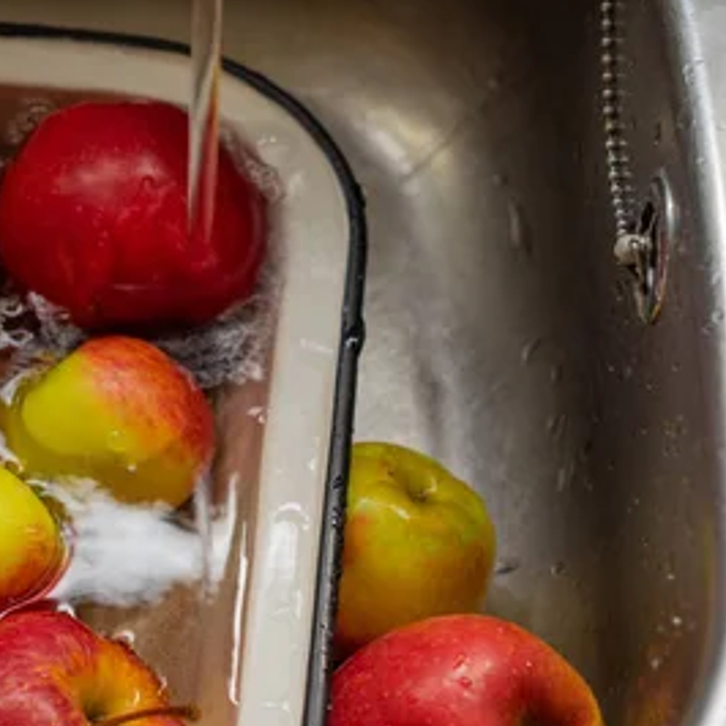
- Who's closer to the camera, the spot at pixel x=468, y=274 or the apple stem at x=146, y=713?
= apple stem at x=146, y=713
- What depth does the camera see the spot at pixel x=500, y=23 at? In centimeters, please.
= 77.7
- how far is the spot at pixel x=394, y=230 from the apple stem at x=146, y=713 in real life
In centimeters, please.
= 22.8
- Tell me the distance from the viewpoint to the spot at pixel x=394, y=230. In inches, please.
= 31.0
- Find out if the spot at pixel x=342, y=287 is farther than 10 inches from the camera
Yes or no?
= Yes
